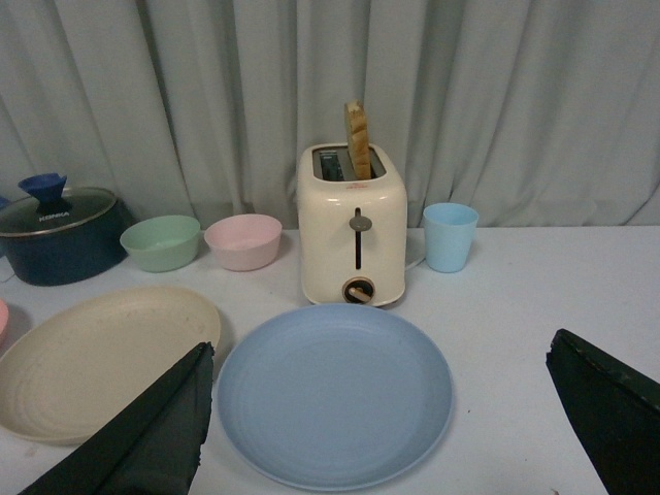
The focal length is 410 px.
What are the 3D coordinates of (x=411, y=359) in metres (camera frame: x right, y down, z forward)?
(0.087, 0.114, 0.436)

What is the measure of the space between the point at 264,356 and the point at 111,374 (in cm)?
16.5

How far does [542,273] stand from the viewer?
1.935ft

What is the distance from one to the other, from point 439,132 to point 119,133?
0.485 m

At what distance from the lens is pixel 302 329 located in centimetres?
47.7

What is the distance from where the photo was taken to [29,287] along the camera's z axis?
0.597 m

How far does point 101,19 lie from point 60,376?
1.478ft

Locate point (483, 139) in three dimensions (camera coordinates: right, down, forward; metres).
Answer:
(0.228, -0.169, 0.611)

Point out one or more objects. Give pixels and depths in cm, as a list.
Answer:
- light blue plate [335, 392]: 40.9 cm

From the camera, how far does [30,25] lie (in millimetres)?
543

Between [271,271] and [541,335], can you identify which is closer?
[541,335]

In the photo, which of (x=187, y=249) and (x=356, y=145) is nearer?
(x=356, y=145)

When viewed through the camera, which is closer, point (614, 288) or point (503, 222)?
point (614, 288)

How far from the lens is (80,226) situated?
1.895 feet

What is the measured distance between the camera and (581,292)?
55.3 cm

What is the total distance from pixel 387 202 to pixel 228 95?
0.304 m

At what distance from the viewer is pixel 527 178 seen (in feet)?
2.168

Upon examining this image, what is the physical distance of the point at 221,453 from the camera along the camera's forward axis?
14.23 inches
